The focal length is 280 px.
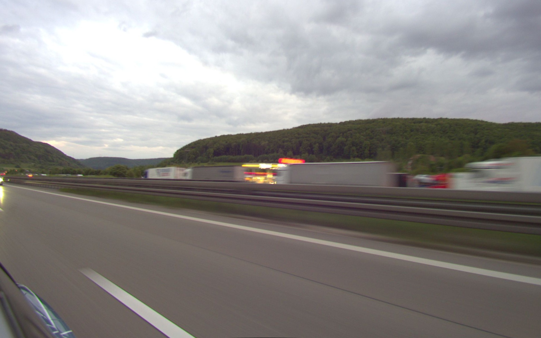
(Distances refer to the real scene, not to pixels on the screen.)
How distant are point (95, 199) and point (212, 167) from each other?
120 ft

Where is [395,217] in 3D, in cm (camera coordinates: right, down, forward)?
(290, 107, 629)

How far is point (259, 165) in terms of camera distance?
66.2 meters

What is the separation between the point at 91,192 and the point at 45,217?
12382 millimetres

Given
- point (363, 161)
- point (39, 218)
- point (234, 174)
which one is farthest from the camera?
point (234, 174)

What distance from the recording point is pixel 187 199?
14471 millimetres

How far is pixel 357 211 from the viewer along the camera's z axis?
6885mm

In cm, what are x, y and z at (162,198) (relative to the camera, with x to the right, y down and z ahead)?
(-537, 153, 1455)

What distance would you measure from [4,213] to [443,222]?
47.4 feet

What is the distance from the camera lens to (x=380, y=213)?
21.4 ft

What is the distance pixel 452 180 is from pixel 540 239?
39.9 meters

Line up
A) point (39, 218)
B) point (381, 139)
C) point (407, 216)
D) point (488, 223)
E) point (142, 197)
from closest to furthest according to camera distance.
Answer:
point (488, 223), point (407, 216), point (39, 218), point (142, 197), point (381, 139)

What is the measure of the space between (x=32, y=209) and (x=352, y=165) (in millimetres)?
29822

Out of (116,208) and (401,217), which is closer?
(401,217)

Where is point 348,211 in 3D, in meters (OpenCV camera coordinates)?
(2.03, 1.06, 6.98)

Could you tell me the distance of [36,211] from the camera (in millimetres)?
11035

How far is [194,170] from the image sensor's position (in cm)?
5634

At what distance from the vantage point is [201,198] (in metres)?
11.2

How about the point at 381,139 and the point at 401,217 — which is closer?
the point at 401,217

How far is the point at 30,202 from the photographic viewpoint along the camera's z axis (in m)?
14.8

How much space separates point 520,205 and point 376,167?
999 inches

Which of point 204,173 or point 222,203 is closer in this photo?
point 222,203

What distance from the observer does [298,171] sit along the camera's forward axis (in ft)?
128
